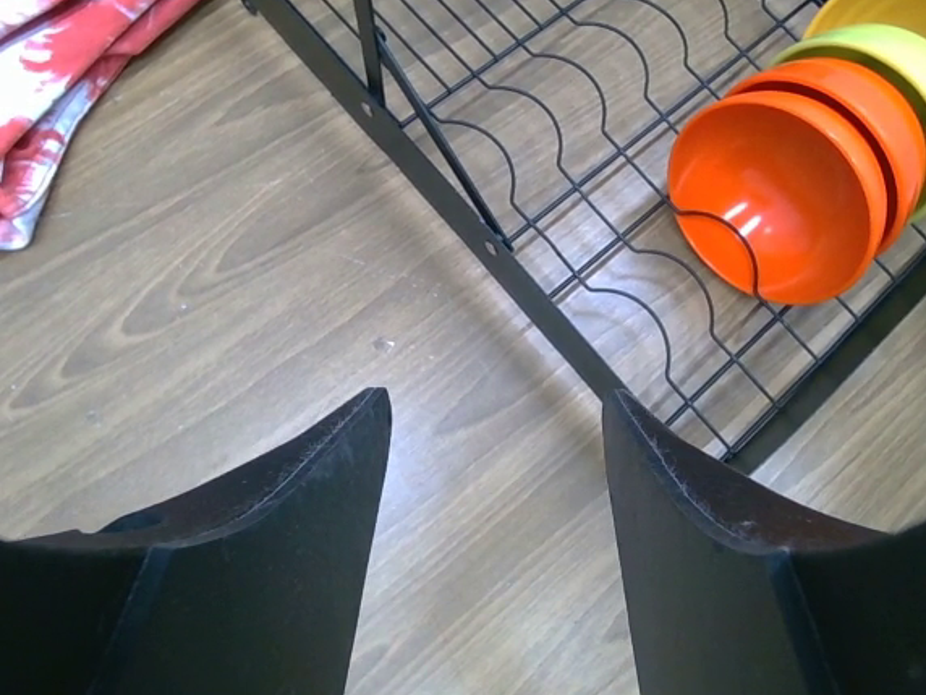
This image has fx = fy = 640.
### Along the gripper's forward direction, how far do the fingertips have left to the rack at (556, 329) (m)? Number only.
0.120

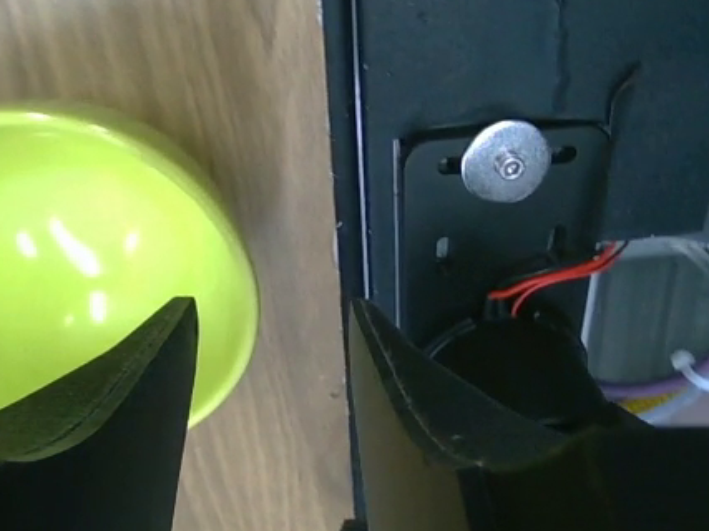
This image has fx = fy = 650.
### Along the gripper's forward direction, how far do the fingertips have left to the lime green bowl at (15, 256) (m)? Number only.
0.047

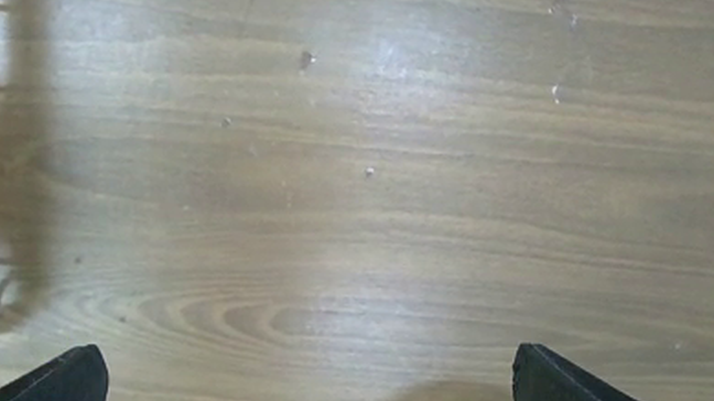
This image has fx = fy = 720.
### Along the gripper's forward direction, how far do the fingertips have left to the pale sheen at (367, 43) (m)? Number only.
0.210

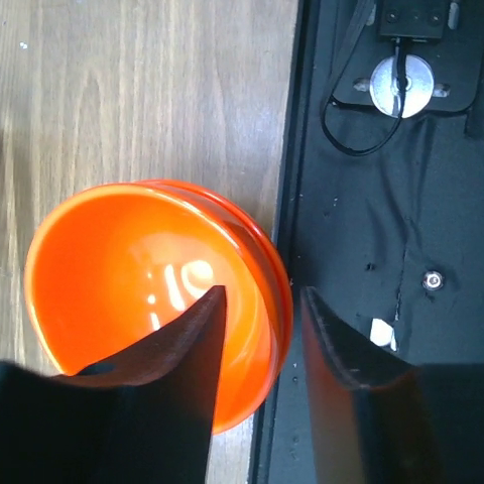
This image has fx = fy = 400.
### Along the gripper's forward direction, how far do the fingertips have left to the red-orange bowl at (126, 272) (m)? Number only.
0.034

